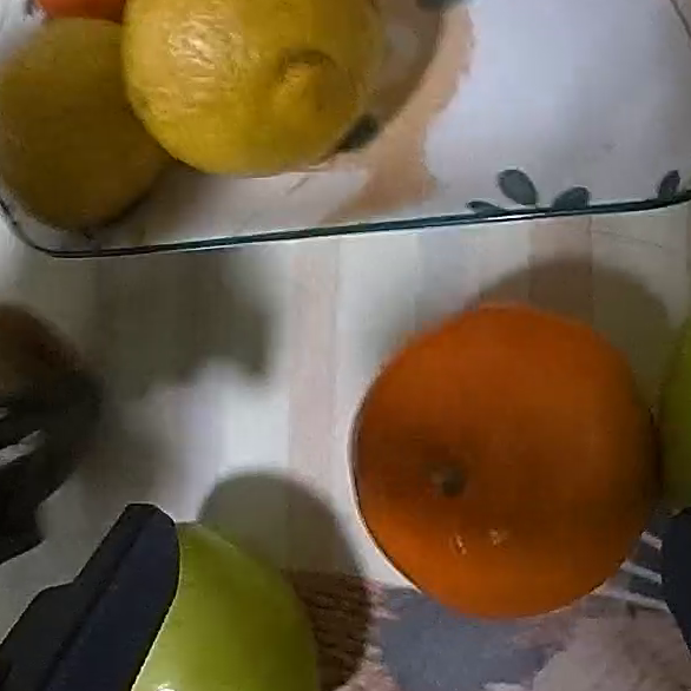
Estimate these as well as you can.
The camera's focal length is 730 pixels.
Which side of the image would the plate seen at (622,53) move toward on its way to the orange seen at (504,447), the left or the right?
A) left
B) right
Answer: A
Assuming the plate seen at (622,53) stays put, should the orange seen at (504,447) be carried down or up in the picture to reach it?
A) down
B) up
Answer: B
Would the orange seen at (504,447) be too wide to fit between fingers spread 2.5 centimetres apart?
A) Yes
B) No
Answer: A
